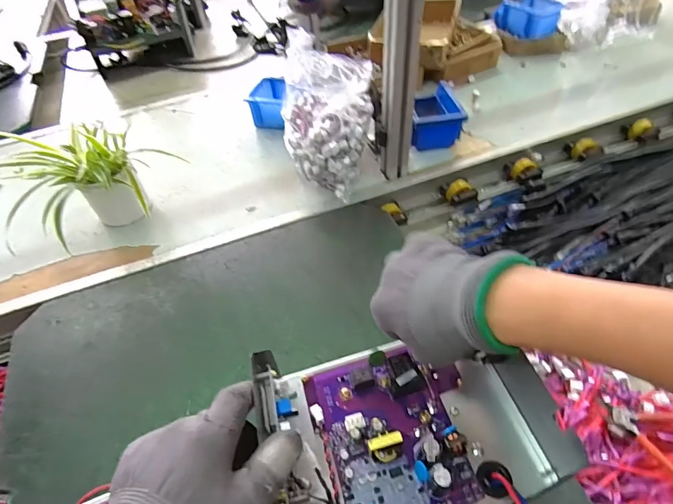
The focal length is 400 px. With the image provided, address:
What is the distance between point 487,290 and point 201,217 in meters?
0.582

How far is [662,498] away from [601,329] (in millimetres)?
399

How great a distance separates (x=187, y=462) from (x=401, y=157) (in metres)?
0.597

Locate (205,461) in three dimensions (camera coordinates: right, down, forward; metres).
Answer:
(-0.076, 0.121, 0.234)

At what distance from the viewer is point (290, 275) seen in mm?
619

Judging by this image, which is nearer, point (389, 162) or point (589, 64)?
point (389, 162)

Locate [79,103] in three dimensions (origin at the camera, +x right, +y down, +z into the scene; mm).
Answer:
(-643, -373, 1011)

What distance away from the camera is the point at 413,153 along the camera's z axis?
0.782m

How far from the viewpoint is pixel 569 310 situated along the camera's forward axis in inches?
8.43

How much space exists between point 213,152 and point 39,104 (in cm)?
57.5

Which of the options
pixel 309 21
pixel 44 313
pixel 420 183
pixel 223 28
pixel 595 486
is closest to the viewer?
pixel 595 486

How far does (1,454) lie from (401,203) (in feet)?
2.198

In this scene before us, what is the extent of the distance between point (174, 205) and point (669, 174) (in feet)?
3.086

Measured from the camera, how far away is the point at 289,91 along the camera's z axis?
683mm

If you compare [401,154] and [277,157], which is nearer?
[401,154]

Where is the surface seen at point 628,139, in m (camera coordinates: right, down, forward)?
(0.613, -0.236, 0.847)

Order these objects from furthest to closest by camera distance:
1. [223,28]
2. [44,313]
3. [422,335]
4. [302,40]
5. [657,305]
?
[223,28] → [302,40] → [44,313] → [422,335] → [657,305]

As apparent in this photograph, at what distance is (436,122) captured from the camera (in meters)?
0.749

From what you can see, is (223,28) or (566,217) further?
(223,28)

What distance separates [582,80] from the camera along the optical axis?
0.994 metres

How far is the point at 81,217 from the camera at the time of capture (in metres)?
0.714

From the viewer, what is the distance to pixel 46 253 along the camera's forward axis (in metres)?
0.681

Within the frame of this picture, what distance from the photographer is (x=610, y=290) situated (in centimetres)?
21.1
